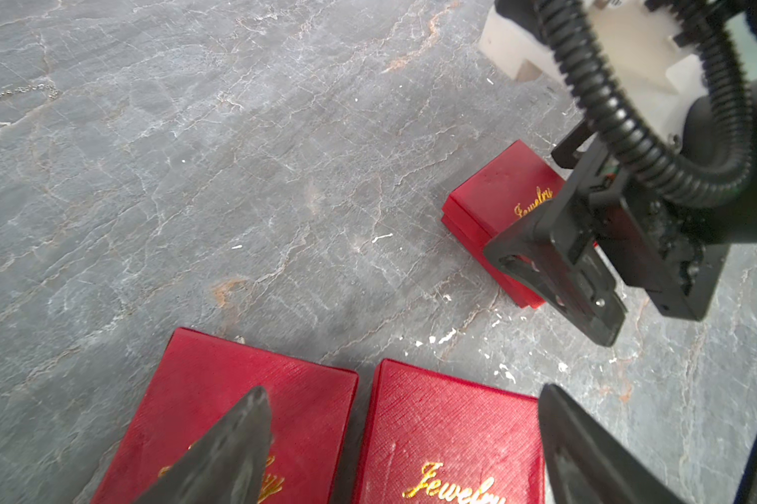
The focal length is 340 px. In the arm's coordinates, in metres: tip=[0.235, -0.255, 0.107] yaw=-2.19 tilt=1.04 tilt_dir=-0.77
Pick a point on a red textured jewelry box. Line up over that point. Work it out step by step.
Red textured jewelry box: at (518, 181)
Where the gripper would land: (364, 409)
Error right in the image ≈ 0.101 m
Error up in the image ≈ 0.131 m
Image right, in the arm's axes = (cos(yaw), sin(yaw)) = (cos(-2.19), sin(-2.19)) = (-0.580, -0.814)
Image up, in the arm's axes = (-sin(yaw), cos(yaw)) = (0.814, -0.580)
Move = error right · image right + error up · image up = 0.101 · (-0.580, -0.814) + 0.131 · (0.814, -0.580) = (0.048, -0.158) m
New position = tip + move = (0.235, -0.255) + (0.048, -0.158) = (0.283, -0.413) m
Distance to move = √(0.048² + (-0.158)²) = 0.165 m
Lined up before the move (within 0.02 m)? 0.165 ≥ 0.02, so no
